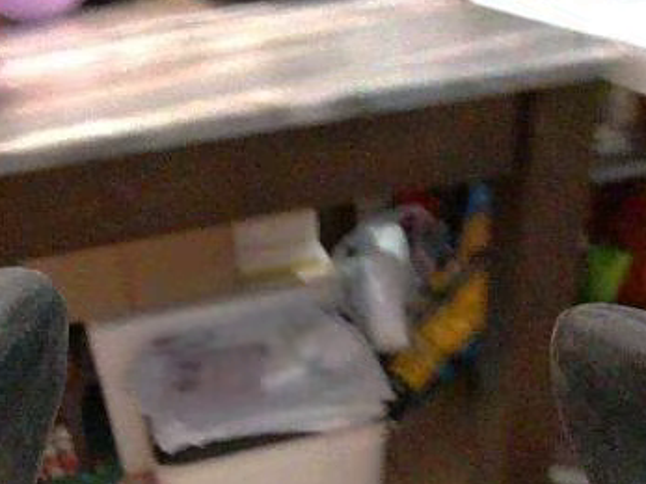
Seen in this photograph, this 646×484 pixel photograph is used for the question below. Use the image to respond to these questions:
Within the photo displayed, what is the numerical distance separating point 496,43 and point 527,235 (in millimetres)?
159

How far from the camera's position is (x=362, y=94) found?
0.524 m

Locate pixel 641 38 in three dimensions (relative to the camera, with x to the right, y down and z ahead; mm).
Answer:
(249, -160, 618)

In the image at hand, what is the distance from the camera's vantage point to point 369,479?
3.343ft

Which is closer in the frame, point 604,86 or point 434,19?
point 604,86

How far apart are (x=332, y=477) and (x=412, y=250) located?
0.353m

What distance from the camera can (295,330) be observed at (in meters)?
1.058

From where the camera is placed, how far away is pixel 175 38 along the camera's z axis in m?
0.748

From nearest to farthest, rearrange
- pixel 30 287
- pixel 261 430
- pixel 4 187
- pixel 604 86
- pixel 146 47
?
1. pixel 30 287
2. pixel 4 187
3. pixel 604 86
4. pixel 146 47
5. pixel 261 430

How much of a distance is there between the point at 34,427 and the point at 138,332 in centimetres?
99.9

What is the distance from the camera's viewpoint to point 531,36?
639 mm

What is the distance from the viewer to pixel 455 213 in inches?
42.57

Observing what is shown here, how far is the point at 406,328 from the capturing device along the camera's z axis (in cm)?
108.4

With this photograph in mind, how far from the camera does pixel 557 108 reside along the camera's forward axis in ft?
1.931

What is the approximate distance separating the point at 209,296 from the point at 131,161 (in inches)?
23.77

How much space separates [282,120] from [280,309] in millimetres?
604

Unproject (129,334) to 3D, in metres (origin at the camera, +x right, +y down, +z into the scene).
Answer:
(-0.275, 0.131, 1.050)

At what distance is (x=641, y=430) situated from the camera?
8.3 cm

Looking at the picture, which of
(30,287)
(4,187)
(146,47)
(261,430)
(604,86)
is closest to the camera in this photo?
(30,287)

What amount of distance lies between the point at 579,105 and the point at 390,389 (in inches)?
19.21

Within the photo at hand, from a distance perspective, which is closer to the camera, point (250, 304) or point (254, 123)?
point (254, 123)

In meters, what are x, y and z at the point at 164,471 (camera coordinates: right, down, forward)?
(-0.196, 0.285, 0.913)
